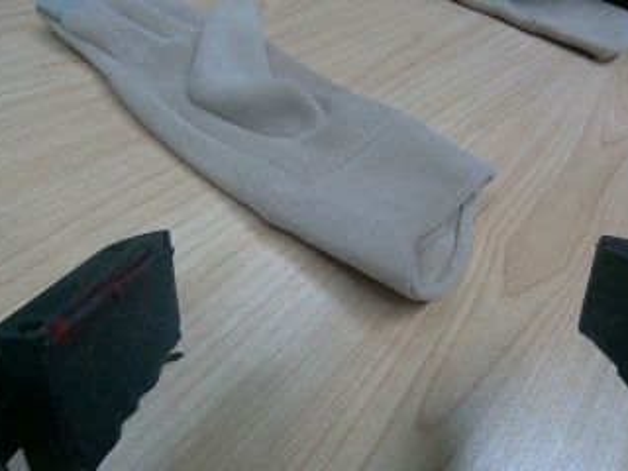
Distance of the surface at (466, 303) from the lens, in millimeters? approx. 140 mm
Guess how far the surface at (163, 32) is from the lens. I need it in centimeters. approx. 24.2 cm
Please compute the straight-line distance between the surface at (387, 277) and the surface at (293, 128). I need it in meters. approx. 0.091 m
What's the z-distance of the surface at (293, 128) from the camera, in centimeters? approx. 19.4 cm
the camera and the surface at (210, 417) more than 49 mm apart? yes
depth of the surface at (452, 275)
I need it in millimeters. approx. 147 mm
